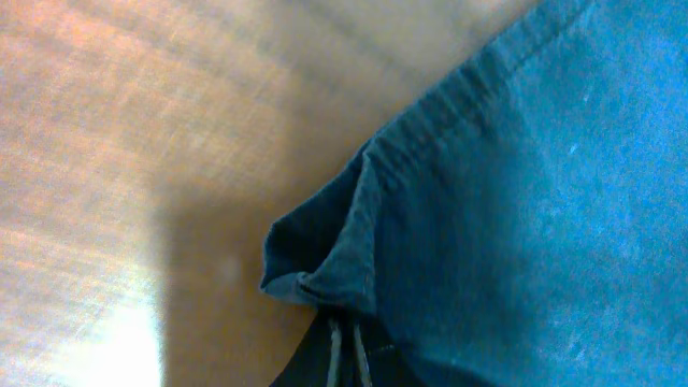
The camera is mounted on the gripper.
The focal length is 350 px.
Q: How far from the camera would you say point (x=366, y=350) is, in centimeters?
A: I'd say 6.7 centimeters.
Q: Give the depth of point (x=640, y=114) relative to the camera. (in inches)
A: Approximately 4.8 inches.
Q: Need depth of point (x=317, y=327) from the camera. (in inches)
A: About 3.0 inches from the camera.
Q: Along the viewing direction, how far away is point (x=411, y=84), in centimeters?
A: It's 10.8 centimeters away.
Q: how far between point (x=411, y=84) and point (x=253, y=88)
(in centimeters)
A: I get 4.7 centimeters.
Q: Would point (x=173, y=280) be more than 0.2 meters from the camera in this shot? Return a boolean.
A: False
